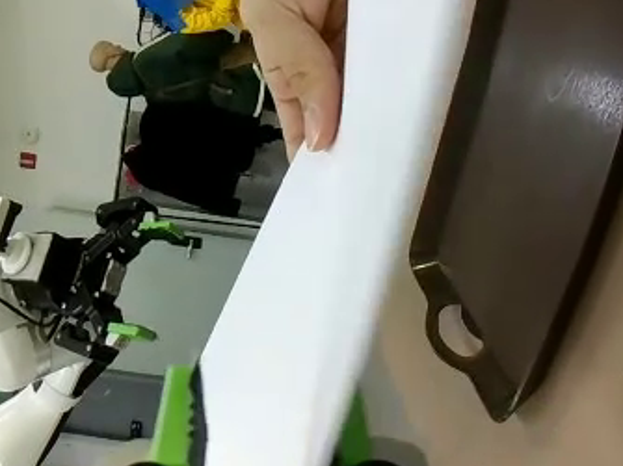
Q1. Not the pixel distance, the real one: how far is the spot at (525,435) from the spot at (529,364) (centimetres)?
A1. 5.7

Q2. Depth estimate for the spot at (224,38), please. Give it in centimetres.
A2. 329.1

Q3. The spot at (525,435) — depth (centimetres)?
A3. 50.1

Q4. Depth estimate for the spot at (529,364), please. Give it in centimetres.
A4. 50.7

